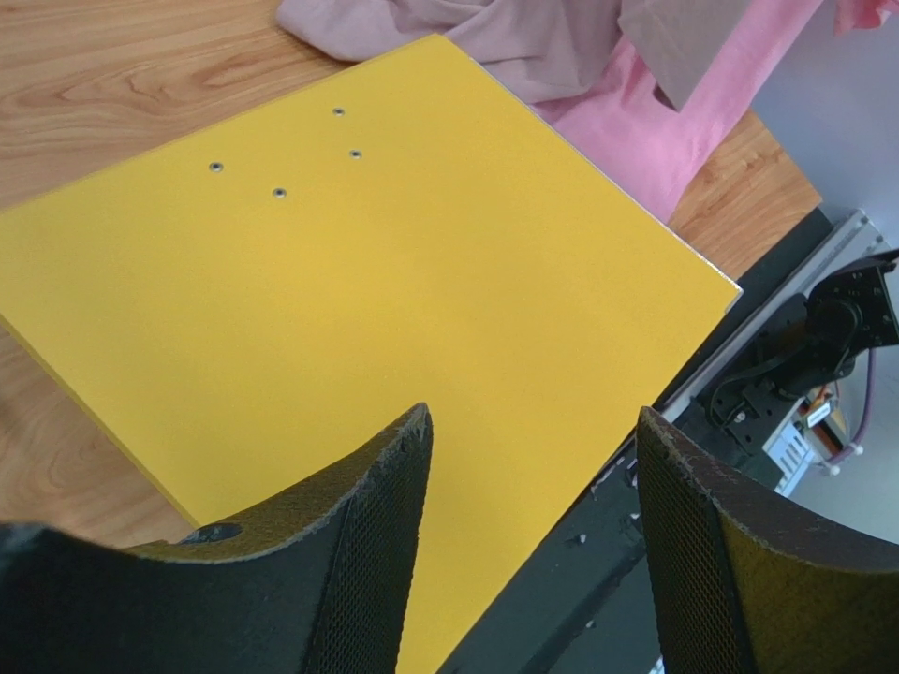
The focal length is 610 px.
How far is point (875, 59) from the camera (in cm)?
66.0
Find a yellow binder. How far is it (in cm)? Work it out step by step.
Pixel: (362, 256)
Endpoints: (163, 147), (574, 498)
Size in the image = √((574 - 163)² + (498 - 147)²) = 540 px
True size ≈ 27.9 cm
Distance = focal length · true size / size in the image = 610 · 27.9 / 540 = 31.5 cm
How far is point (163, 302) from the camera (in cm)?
27.8
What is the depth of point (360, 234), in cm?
33.0
